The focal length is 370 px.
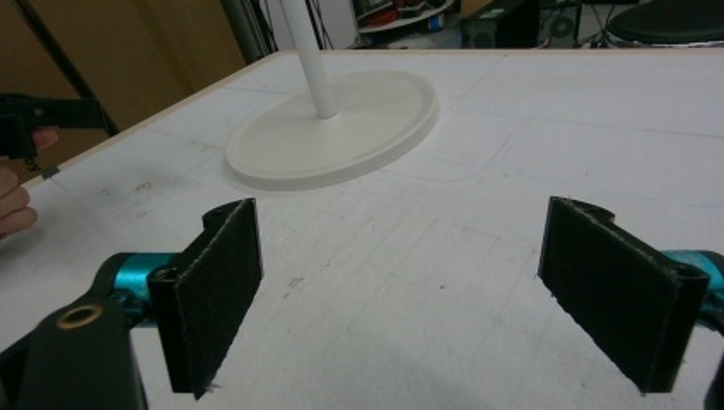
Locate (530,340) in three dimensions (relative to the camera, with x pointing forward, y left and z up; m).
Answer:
(0.156, -0.071, -0.057)

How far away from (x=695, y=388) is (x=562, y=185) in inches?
4.77

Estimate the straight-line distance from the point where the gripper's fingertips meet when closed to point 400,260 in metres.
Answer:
0.10

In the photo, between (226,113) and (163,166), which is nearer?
(163,166)

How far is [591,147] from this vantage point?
0.24 meters

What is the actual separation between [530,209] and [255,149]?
240 mm

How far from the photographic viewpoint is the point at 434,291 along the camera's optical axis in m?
0.19

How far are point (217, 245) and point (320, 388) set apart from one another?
11.2cm

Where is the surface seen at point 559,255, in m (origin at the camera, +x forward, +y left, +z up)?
(0.095, -0.051, -0.013)

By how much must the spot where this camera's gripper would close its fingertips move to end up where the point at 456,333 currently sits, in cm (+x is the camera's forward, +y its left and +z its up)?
(5.4, -3.4, -5.2)

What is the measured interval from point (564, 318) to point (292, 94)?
37.0cm

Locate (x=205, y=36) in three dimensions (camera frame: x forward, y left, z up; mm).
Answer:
(1928, 814, 876)

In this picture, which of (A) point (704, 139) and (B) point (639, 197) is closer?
(B) point (639, 197)

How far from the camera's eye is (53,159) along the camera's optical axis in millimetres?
1543

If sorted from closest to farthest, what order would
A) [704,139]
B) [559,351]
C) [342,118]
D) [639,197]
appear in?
[559,351] → [639,197] → [704,139] → [342,118]

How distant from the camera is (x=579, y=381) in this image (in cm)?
13.9

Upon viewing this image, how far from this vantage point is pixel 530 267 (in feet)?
0.60

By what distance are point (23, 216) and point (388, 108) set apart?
0.32 metres

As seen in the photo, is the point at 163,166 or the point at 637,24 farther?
the point at 637,24

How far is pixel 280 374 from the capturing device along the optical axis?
171 mm

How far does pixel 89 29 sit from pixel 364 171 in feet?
6.05

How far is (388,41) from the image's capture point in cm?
281.7

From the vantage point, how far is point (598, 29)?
63.45 inches

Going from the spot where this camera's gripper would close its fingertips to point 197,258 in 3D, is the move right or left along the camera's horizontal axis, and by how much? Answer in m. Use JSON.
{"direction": "left", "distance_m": 0.039}

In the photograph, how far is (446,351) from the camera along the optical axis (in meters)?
0.16

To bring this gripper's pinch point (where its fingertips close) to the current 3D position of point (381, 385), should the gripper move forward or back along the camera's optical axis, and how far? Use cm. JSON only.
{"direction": "forward", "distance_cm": 4.4}

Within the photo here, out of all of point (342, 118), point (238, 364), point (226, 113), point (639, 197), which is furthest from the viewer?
point (226, 113)
